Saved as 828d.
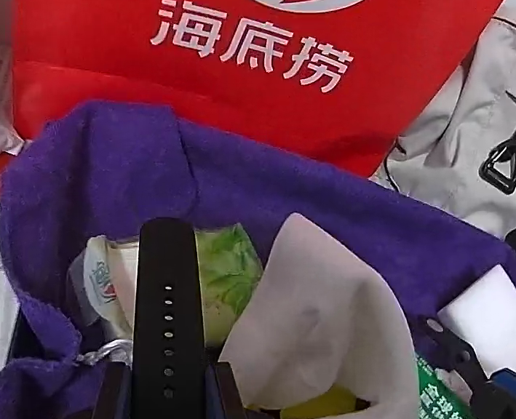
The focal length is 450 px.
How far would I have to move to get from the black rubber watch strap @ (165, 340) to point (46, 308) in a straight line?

4.9 centimetres

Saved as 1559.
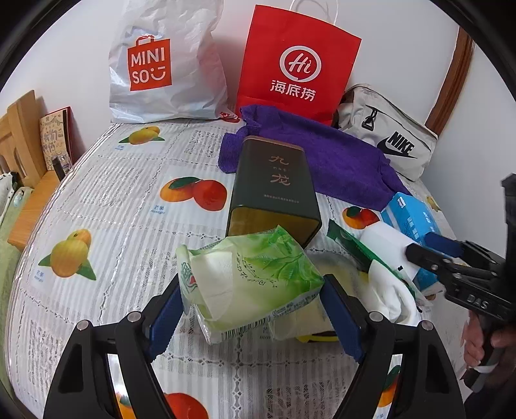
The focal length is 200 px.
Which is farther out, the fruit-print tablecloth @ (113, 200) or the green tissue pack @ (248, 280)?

the fruit-print tablecloth

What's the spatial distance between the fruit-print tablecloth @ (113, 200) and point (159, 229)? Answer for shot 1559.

8.3 centimetres

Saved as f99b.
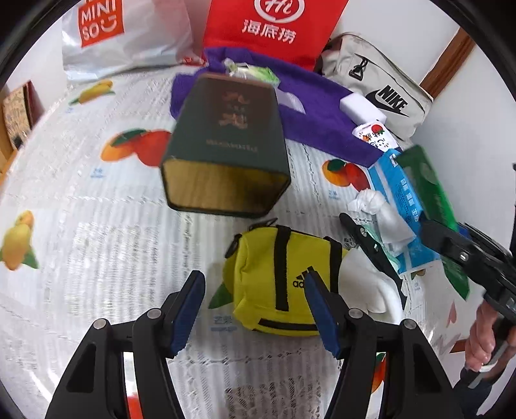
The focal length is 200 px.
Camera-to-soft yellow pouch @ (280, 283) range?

12.5 centimetres

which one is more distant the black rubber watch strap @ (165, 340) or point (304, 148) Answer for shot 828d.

point (304, 148)

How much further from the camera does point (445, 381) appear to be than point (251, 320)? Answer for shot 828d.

9.6 centimetres

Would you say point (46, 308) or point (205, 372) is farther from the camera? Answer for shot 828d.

point (46, 308)

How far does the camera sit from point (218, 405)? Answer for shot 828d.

9.7 centimetres

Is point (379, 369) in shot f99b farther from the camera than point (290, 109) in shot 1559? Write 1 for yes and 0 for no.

0

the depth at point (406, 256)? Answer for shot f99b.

17.9 centimetres

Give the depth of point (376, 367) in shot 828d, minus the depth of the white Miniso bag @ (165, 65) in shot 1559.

-9.6 centimetres

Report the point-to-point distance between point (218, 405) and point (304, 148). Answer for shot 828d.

18.6 centimetres

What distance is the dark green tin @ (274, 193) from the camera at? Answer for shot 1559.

16.6 centimetres

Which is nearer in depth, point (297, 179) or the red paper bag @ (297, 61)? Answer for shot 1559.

point (297, 179)

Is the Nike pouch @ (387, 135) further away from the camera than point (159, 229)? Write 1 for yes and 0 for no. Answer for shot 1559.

1

